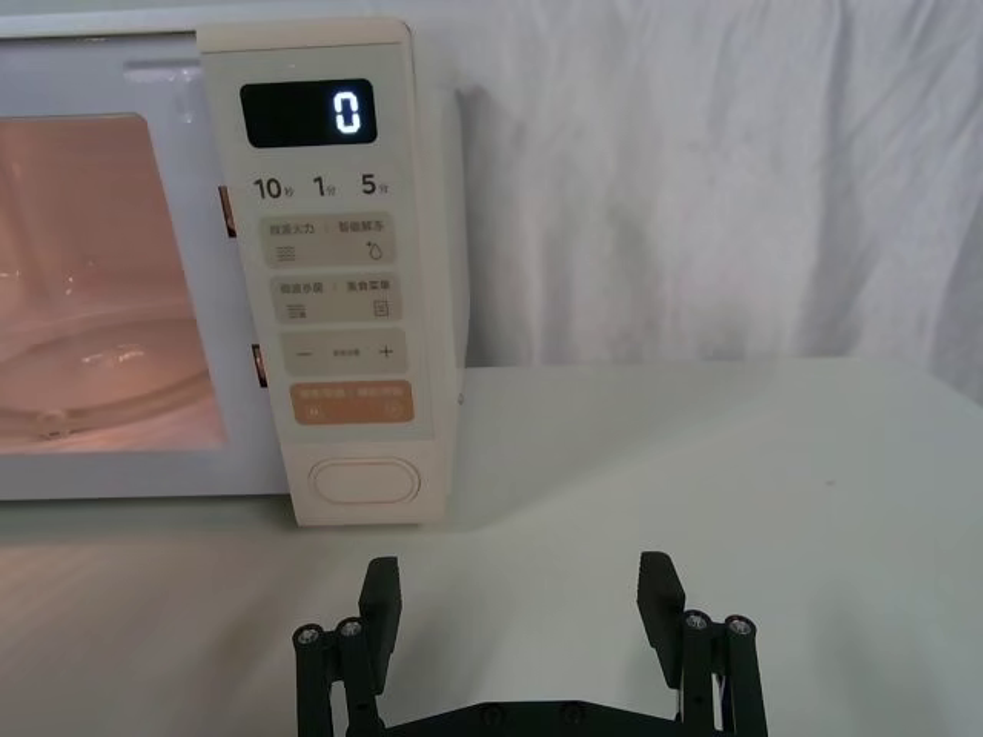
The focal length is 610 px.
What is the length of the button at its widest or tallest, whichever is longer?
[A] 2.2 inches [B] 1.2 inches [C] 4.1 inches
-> [A]
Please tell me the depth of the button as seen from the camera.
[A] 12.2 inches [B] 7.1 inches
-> [A]
